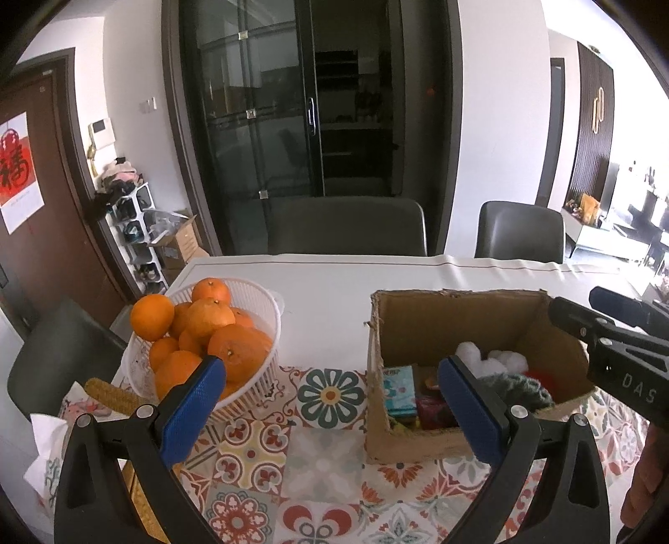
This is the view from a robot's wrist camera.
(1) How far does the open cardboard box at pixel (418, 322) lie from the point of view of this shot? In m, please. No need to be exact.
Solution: 0.28 metres.
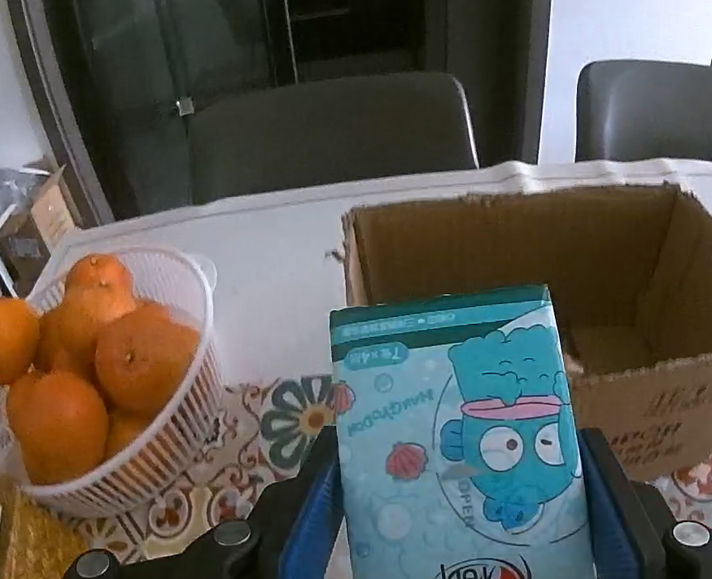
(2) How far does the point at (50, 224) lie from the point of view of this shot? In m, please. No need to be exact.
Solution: 1.43 metres.
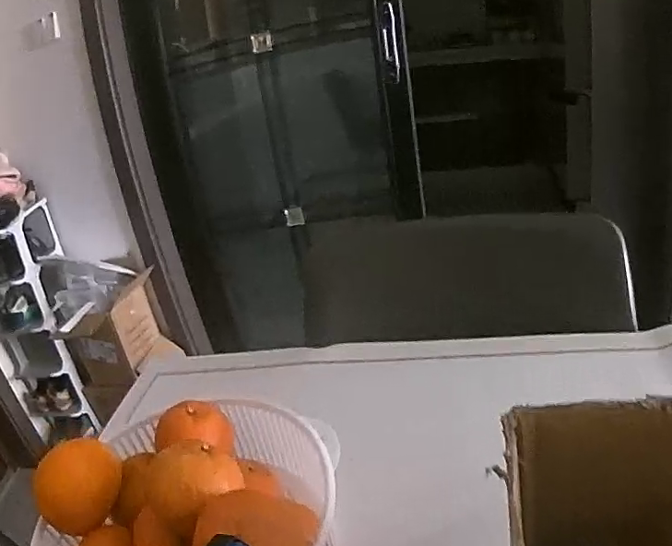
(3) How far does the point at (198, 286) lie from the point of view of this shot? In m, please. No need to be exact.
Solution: 1.81 metres.
